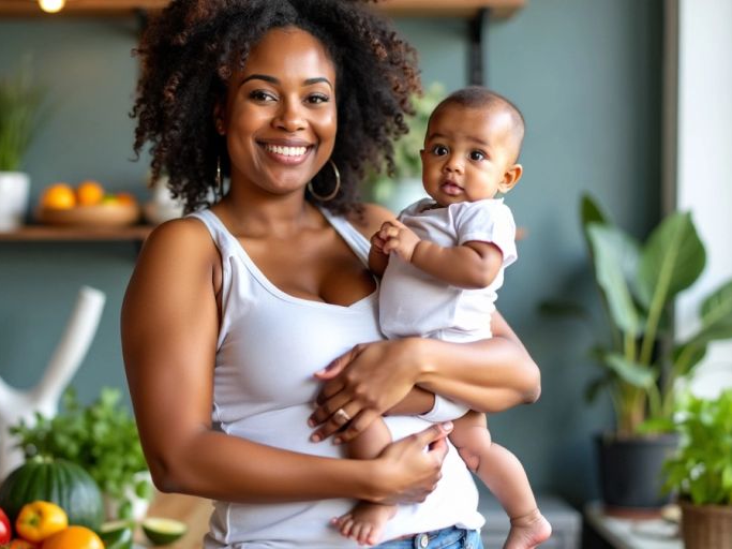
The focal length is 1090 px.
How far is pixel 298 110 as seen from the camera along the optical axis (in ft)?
4.64

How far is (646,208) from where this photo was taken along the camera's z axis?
3.38 m

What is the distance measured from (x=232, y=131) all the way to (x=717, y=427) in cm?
158

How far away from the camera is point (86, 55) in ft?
11.0

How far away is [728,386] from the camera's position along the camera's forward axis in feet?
10.5

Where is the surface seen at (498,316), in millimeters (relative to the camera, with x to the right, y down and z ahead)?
(189, 60, 1576)

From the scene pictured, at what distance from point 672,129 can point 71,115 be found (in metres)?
1.82

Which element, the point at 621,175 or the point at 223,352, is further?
the point at 621,175

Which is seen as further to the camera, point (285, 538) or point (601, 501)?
point (601, 501)

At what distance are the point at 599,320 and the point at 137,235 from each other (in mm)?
1406

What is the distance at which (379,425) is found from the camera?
1.36 m

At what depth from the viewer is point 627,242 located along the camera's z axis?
10.4 ft

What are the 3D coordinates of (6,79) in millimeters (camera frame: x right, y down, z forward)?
(-1112, -603, 3334)

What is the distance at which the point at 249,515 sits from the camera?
4.45ft

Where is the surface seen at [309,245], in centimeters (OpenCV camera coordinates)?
(-8, -4, 153)

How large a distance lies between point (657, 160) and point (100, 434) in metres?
1.91

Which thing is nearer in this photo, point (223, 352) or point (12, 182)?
point (223, 352)

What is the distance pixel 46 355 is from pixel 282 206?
2084 millimetres

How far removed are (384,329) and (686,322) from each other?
202 centimetres

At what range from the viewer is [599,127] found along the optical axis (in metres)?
3.37

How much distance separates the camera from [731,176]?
124 inches
